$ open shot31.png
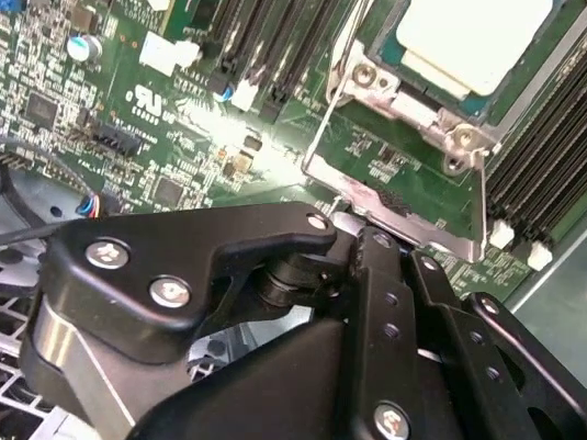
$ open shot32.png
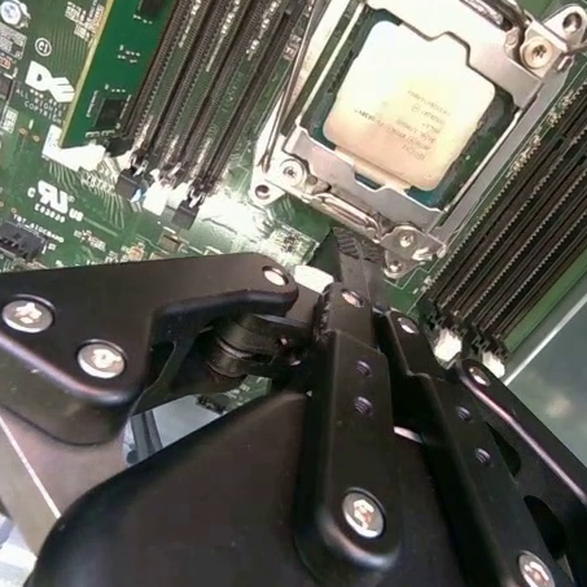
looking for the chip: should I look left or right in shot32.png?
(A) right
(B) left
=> (A) right
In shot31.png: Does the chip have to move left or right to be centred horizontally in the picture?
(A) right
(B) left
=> (A) right
